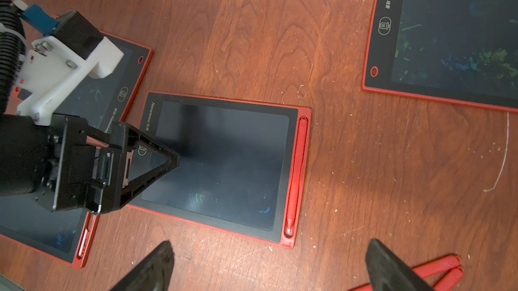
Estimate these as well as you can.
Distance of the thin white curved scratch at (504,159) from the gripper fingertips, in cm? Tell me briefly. The distance from the fingertips to the thin white curved scratch at (504,159) is 24.2 centimeters.
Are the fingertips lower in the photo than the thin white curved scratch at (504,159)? Yes.
